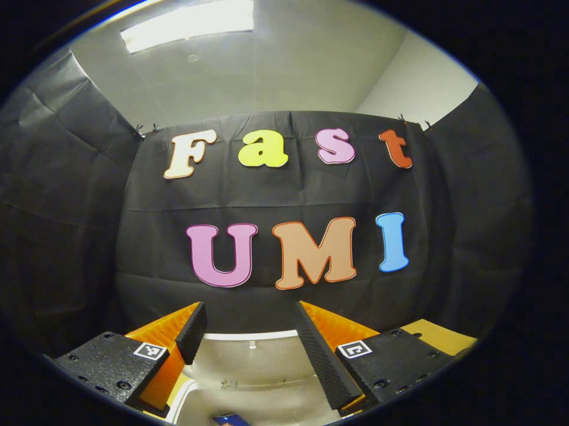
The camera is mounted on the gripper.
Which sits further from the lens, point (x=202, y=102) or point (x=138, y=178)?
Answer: point (x=202, y=102)
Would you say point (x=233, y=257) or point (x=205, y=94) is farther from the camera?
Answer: point (x=205, y=94)
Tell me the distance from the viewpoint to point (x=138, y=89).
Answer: about 100.4 cm
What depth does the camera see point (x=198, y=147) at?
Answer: about 77.7 cm
